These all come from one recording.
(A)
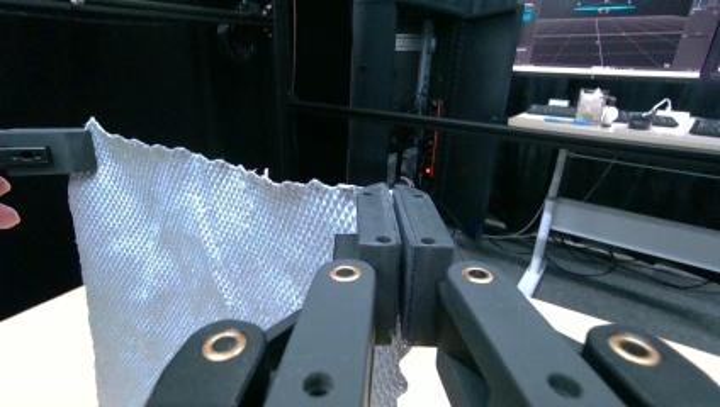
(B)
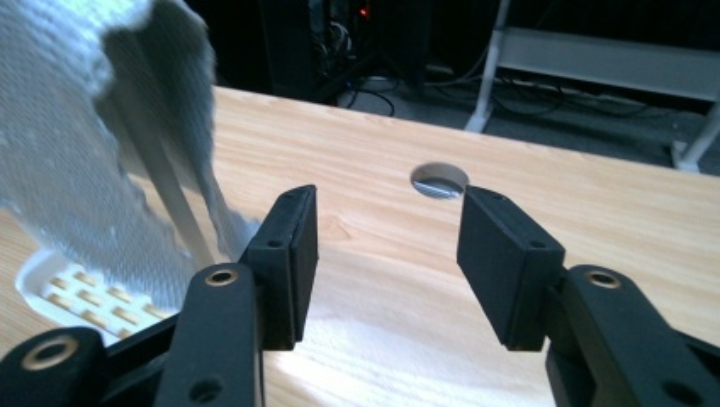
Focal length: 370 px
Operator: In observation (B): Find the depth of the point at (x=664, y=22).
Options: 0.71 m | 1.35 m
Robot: 1.35 m
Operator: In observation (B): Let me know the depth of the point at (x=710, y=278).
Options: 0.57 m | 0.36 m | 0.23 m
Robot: 0.23 m
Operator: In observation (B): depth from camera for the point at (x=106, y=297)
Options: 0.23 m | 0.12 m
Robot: 0.23 m
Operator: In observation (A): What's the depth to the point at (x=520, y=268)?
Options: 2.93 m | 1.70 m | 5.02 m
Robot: 1.70 m
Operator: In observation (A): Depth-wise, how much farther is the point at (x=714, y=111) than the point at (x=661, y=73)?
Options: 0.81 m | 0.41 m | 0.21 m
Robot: 0.21 m
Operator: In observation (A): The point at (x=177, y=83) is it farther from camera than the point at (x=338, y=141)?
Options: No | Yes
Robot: No
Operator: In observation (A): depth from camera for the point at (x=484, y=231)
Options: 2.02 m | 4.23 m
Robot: 2.02 m
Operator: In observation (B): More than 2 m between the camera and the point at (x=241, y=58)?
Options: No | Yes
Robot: No
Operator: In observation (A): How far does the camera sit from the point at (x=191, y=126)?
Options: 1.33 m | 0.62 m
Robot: 1.33 m
